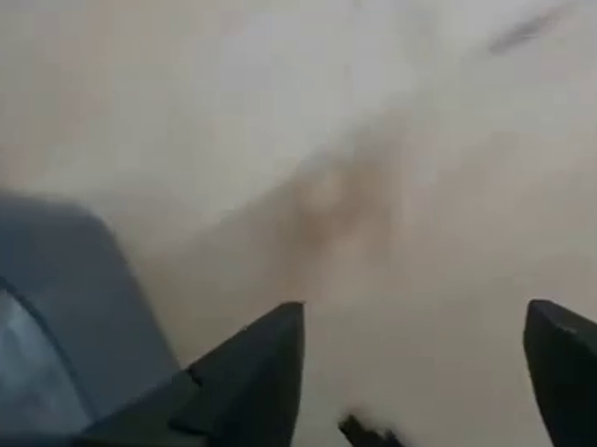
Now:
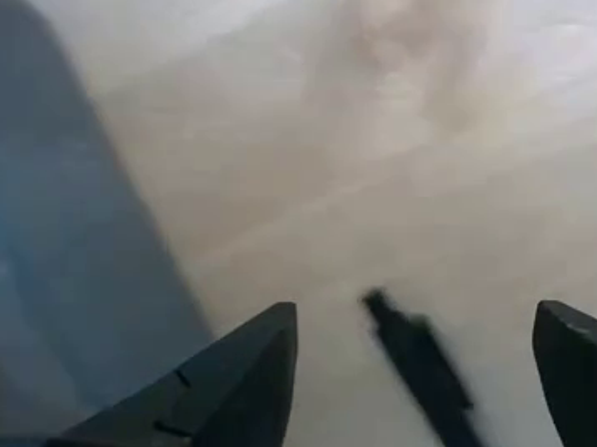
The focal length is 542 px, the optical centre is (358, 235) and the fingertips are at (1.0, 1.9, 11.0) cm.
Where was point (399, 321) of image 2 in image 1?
[372, 437]
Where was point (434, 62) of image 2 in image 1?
[367, 232]
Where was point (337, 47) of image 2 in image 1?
[293, 232]
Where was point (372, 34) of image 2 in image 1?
[318, 219]
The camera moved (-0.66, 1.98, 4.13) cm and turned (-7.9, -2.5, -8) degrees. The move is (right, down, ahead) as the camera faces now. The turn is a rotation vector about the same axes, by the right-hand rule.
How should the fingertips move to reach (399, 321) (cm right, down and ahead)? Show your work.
Same point in image 1: (372, 437)
Lens distortion: small
Corrected for the turn = (372, 437) rotated by (7.9, 2.5, 8) degrees = (373, 358)
Disparity in y = 358 − 321 = 37 px
Pixels from centre = 358 − 235 = 123 px
Depth = (focal length × move down − pixels from centre × move ahead) ÷ disparity = (542 × 1.98 − 123 × 4.13) ÷ 37 = (1073.16 − 507.99) ÷ 37 = 565.17 ÷ 37 = 15.3 cm
Right of the camera = (x − centre x) × depth ÷ focal length = (399 − 358) × 15.3 ÷ 542 = 1.2 cm
Down from the camera = (y − centre y) × depth ÷ focal length = (321 − 235) × 15.3 ÷ 542 = 2.4 cm
From the fingertips = (right, down, depth) − fingertips = (1.2, 2.4, 15.3) − (1.0, 1.9, 11.0) = (0.2, 0.5, 4.3) cm
If I closed now, would that point be between the fingertips? no
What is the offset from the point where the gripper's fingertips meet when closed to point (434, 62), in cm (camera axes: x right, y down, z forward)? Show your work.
Same point in image 1: (367, 232)
Lens distortion: small
Corrected for the turn = (367, 232) rotated by (7.9, 2.5, 8) degrees = (396, 160)
Disparity in y = 160 − 62 = 98 px
Pixels from centre = 160 − 235 = -75 px
Depth = (focal length × move down − pixels from centre × move ahead) ÷ disparity = (542 × 1.98 − (-75) × 4.13) ÷ 98 = (1073.16 − (-309.75)) ÷ 98 = 1382.91 ÷ 98 = 14.1 cm
Right of the camera = (x − centre x) × depth ÷ focal length = (434 − 358) × 14.1 ÷ 542 = 2.0 cm
Down from the camera = (y − centre y) × depth ÷ focal length = (62 − 235) × 14.1 ÷ 542 = -4.5 cm
From the fingertips = (right, down, depth) − fingertips = (2.0, -4.5, 14.1) − (1.0, 1.9, 11.0) = (1.0, -6.4, 3.1) cm
If I closed now, would that point be between the fingertips? no
